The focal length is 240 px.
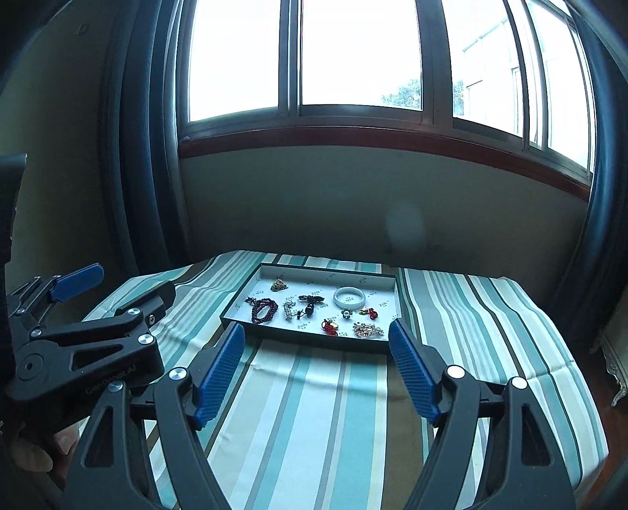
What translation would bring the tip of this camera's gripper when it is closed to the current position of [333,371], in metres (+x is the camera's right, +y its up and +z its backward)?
(0.024, -0.136, -0.228)

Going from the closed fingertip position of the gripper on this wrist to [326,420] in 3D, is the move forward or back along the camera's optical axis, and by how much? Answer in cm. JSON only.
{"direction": "forward", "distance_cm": 15.0}

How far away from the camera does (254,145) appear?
810 mm

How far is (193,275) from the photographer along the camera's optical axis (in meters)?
0.658

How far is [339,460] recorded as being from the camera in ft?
0.733

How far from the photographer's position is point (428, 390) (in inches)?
2.90

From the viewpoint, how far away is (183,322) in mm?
443

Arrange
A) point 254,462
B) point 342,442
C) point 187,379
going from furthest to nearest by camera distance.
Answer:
1. point 342,442
2. point 254,462
3. point 187,379

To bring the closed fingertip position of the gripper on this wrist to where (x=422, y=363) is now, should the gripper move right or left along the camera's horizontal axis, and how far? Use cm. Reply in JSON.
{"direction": "right", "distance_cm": 4.2}

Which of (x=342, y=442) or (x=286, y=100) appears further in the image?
(x=286, y=100)

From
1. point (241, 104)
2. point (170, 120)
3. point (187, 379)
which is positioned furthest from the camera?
point (241, 104)

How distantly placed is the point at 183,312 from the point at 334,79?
0.983 m

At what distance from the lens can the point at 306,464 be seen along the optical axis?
0.719 ft

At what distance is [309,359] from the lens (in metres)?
0.378

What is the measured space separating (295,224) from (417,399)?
2.936 feet

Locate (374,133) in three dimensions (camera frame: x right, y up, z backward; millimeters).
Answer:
(197, 444, -722)

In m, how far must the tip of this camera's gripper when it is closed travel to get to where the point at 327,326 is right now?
0.314

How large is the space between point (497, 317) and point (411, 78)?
3.041ft

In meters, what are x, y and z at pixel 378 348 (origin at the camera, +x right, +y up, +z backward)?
(0.103, -0.143, -0.376)

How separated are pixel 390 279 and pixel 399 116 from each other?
68.4 centimetres

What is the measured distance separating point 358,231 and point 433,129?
0.516m

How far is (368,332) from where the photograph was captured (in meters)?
0.415

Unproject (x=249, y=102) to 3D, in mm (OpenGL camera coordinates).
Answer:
(-293, 693, -838)

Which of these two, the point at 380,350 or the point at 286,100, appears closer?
the point at 380,350

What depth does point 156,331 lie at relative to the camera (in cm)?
40.9

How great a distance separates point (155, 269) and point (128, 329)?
99.2cm
